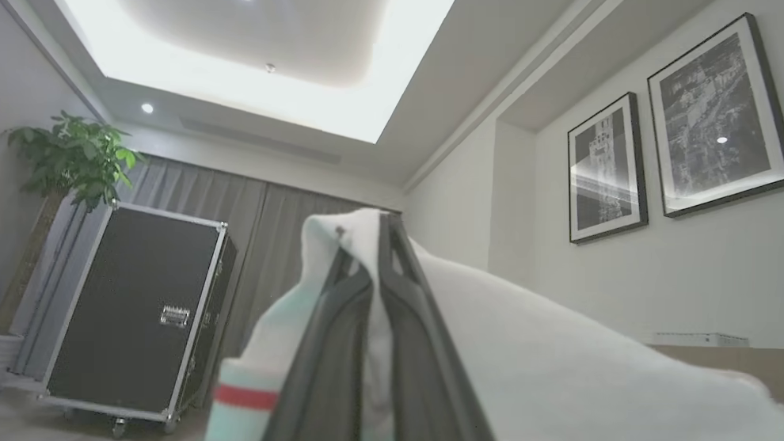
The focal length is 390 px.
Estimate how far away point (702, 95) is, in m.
1.350
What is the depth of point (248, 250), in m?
3.602
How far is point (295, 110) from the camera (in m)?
3.276
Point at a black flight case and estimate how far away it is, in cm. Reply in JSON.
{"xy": [135, 311], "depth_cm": 225.3}
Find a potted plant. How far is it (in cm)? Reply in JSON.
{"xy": [72, 160], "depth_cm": 263.1}
